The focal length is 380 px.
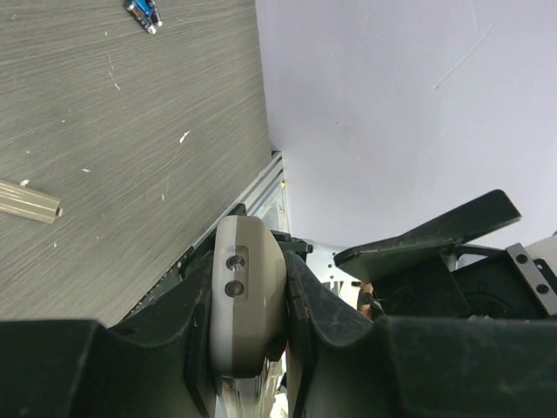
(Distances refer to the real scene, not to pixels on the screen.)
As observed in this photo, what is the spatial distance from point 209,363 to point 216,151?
51.0 centimetres

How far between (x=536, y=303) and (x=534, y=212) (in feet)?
1.966

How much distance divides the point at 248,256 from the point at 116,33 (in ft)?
1.200

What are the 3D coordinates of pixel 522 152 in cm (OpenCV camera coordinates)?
(42.9, -9.9, 68.2)

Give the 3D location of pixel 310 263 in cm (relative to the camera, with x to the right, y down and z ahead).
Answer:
(4.5, 7.9, 55.1)

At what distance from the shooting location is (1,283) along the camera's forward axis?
289 millimetres

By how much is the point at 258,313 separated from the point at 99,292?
34.9 centimetres

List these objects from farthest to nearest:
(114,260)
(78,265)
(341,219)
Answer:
(341,219) → (114,260) → (78,265)

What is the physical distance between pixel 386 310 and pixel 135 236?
0.300 metres

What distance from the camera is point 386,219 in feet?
2.718

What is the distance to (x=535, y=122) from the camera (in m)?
0.652

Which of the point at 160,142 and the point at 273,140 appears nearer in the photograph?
the point at 160,142

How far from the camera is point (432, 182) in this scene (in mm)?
758

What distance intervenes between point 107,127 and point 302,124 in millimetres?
467

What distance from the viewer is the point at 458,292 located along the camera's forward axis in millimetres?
240

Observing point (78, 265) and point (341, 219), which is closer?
point (78, 265)

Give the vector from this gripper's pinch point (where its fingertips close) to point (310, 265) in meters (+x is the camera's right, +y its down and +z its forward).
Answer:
(0.057, 0.063, 0.402)

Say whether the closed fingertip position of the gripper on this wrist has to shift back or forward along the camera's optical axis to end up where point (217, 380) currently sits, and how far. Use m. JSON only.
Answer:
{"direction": "back", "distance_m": 0.051}

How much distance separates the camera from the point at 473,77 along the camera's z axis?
0.646m

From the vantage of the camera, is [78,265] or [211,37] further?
[211,37]

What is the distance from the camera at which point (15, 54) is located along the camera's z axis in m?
0.282

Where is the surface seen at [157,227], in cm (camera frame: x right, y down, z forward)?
(-15.4, 2.4, 47.0)

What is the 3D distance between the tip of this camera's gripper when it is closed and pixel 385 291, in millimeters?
141

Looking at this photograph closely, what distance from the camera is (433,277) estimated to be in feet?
0.815

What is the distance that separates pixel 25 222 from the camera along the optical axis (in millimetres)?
303

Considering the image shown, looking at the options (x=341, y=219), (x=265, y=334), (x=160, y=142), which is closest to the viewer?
(x=265, y=334)

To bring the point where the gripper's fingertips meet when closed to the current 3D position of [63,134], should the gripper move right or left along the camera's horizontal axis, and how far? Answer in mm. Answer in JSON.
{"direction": "left", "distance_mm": 184}
